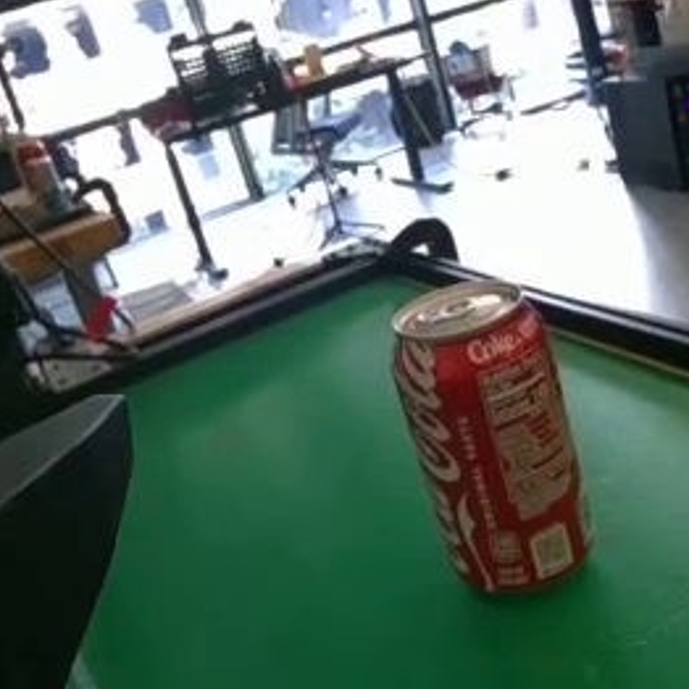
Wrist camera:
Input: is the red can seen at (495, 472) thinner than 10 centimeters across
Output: Yep
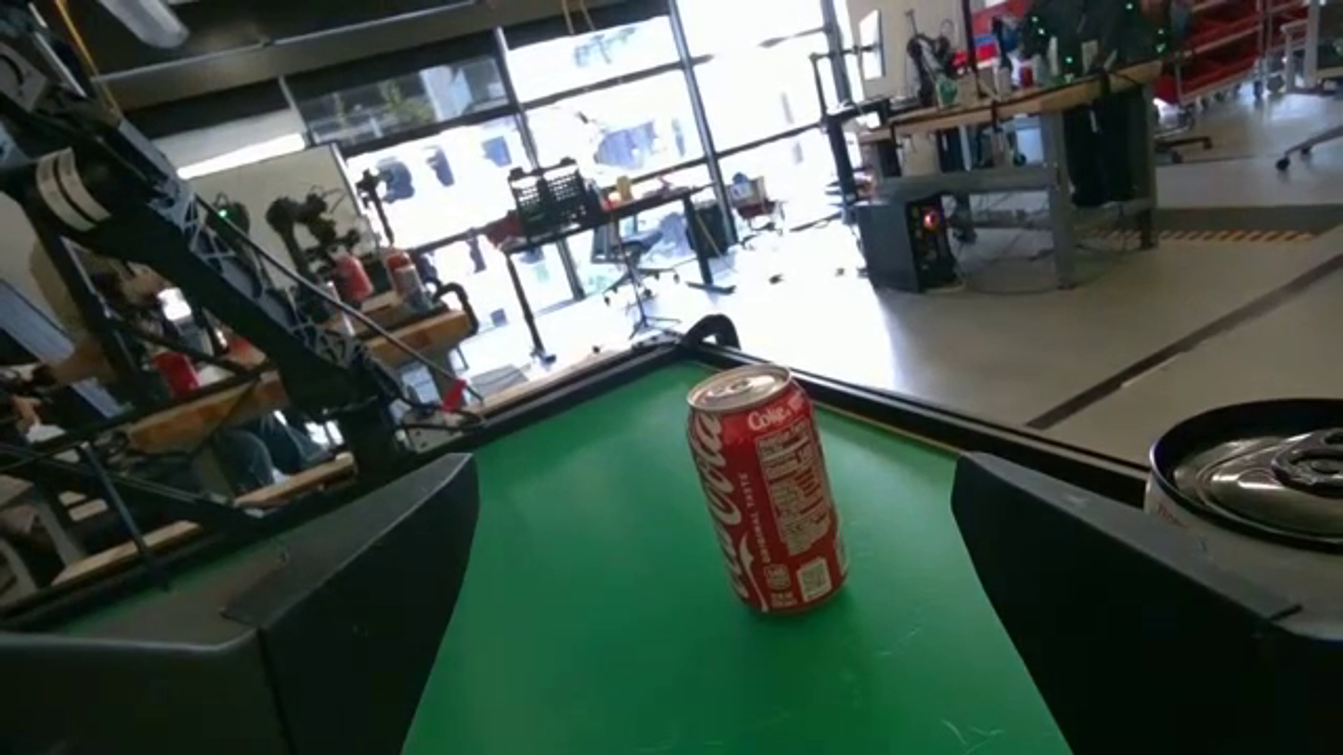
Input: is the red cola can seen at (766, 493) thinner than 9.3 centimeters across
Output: Yep
